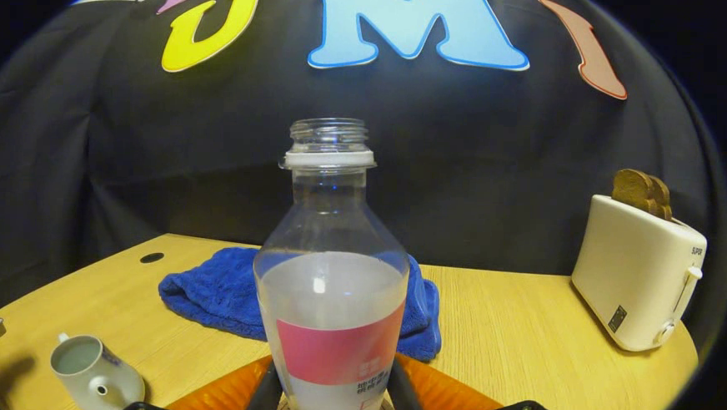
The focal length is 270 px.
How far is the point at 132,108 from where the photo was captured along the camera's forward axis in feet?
1.51

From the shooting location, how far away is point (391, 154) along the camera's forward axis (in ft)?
1.28

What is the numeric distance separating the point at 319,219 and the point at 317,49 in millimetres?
432

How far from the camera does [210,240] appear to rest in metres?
0.53

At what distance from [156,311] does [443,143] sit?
1.549ft

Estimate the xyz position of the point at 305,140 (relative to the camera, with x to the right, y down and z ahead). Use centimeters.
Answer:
(-1.8, -2.4, 8.3)

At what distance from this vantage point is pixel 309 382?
0.08 metres

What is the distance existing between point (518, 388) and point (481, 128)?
14.14 inches

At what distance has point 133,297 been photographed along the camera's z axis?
0.854 ft

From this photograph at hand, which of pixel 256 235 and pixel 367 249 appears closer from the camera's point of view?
pixel 367 249

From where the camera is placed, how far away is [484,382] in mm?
156

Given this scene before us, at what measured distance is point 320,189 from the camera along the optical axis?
0.08 metres

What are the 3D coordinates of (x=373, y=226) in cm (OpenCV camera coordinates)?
(0.4, 0.8, 9.0)

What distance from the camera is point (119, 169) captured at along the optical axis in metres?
0.51

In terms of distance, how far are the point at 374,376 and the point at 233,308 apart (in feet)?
0.69

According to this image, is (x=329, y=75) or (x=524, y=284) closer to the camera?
(x=524, y=284)

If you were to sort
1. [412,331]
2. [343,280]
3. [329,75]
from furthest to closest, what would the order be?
[329,75], [412,331], [343,280]

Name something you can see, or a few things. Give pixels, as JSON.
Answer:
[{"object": "uncapped water bottle", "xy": [330, 306]}, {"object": "white toaster", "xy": [634, 277]}]
